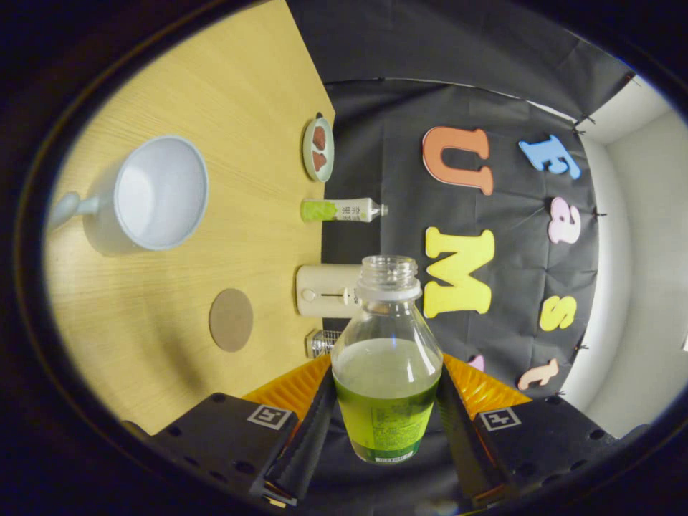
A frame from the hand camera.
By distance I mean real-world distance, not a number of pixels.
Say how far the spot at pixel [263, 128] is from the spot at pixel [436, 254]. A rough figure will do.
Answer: ~67 cm
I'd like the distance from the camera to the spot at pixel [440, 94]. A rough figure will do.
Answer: ~63 cm
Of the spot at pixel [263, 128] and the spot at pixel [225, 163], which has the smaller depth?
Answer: the spot at pixel [225, 163]
